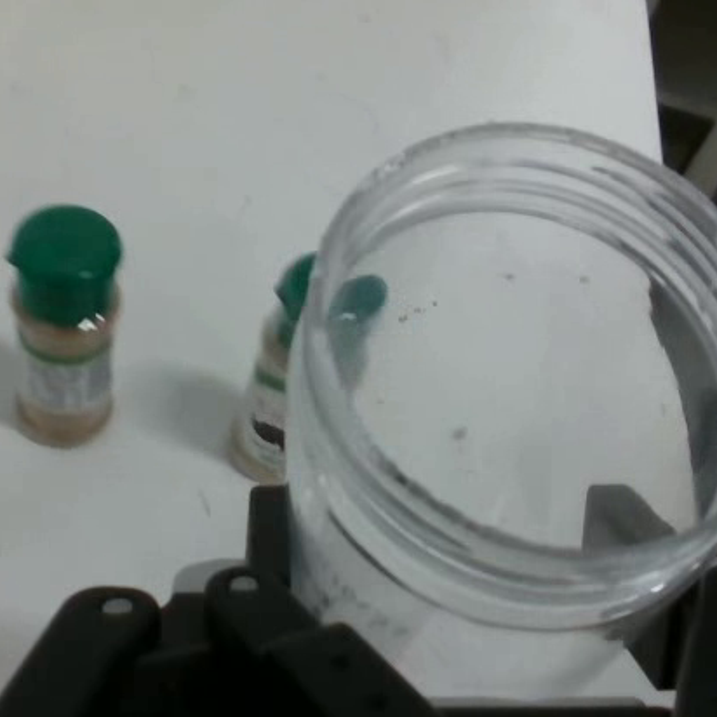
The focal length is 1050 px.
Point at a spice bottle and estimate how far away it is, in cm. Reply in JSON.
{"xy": [67, 247], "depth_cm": 34.6}
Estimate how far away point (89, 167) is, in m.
0.51
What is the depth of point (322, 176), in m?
0.53
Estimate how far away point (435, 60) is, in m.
0.60
